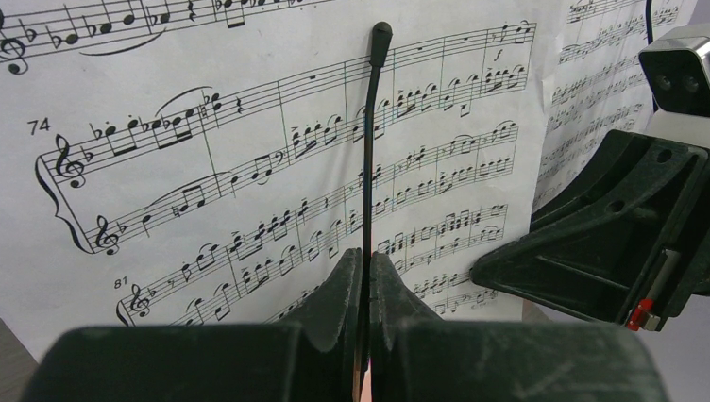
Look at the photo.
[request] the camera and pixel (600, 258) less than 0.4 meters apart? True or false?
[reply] true
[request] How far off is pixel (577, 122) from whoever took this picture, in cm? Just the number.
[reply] 26.2
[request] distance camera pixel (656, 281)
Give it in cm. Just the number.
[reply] 19.7
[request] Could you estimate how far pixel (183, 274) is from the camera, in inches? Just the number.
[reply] 5.2
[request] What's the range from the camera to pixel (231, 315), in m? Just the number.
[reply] 0.153
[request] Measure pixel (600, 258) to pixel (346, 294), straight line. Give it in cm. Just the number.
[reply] 17.3
